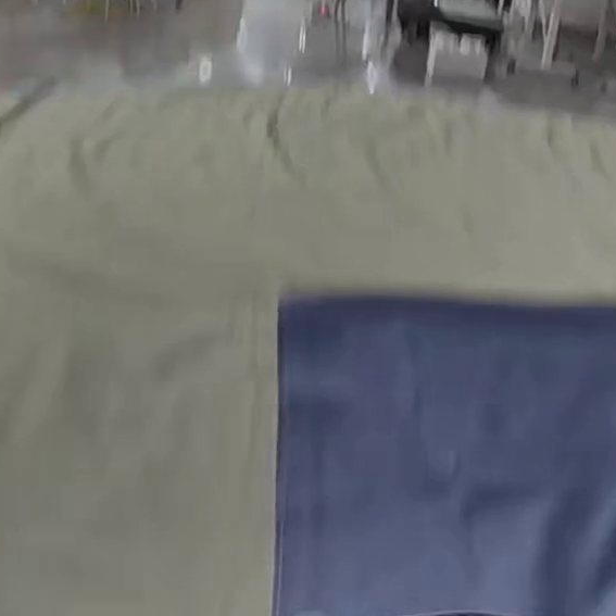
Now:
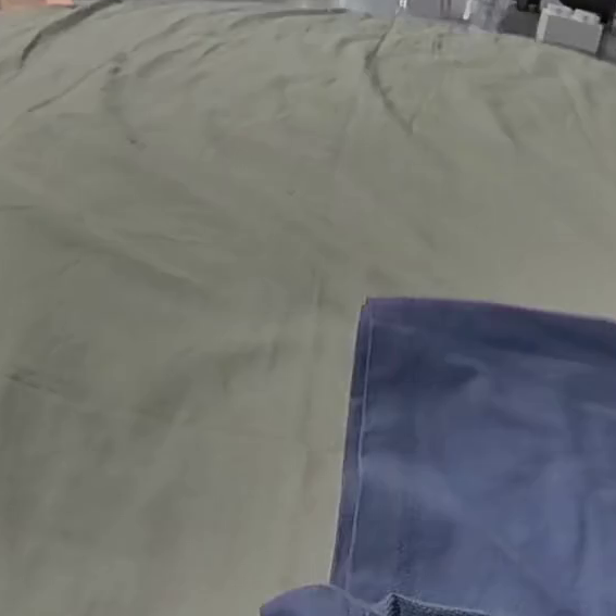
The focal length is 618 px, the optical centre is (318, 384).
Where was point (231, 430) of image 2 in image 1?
[213, 376]
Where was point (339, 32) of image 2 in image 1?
[244, 103]
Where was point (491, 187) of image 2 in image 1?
[365, 218]
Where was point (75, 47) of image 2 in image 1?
[36, 130]
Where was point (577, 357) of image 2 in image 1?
[419, 318]
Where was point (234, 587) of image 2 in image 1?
[228, 448]
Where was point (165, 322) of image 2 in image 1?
[161, 323]
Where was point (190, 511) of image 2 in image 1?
[197, 416]
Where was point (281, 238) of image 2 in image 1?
[225, 267]
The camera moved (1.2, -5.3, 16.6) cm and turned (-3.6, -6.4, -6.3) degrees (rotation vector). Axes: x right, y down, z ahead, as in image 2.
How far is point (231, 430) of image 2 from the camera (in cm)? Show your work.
In image 1: (213, 376)
Lens distortion: small
With the camera's turn undone = (213, 376) rotated by (3.6, 6.4, 6.3) degrees = (286, 330)
Disparity in y = 330 - 430 = -100 px
Pixels from centre = 330 - 384 = -54 px
Depth = (focal length × move down - pixels from centre × move ahead) / disparity = (618 × (-5.3) - (-54) × 16.6) / (-100) = (-3275.4 - (-896.4)) / (-100) = -2379 / (-100) = 23.8 cm
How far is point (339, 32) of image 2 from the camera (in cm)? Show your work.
In image 1: (244, 103)
Lens distortion: too large to triangulate
Estimated depth ≈ 66.4 cm
